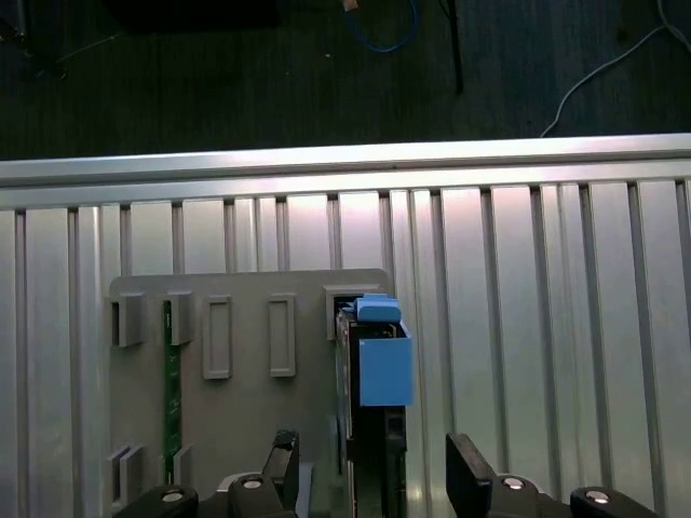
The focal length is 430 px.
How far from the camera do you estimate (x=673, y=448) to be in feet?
1.075

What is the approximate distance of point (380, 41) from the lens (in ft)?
3.818

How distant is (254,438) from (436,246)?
0.651 ft

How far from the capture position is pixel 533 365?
328 mm

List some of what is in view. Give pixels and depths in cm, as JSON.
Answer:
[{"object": "green board", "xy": [168, 398], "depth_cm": 29.0}]

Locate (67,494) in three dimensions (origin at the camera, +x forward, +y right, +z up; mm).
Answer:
(310, -204, -170)

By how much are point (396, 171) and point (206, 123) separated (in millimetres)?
936

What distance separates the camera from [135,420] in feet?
1.010

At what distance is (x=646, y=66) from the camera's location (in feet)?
3.919

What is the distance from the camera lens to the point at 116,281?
31.3 centimetres

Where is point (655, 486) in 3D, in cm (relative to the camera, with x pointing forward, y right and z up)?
(32.7, 24.0, -17.2)

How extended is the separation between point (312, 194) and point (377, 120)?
88.3 cm

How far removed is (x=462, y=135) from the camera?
114.8cm

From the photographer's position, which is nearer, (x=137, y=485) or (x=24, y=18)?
(x=137, y=485)

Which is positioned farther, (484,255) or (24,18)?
(24,18)

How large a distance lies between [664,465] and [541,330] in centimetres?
14.1

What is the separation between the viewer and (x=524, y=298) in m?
0.330

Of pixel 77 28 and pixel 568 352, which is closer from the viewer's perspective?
pixel 568 352
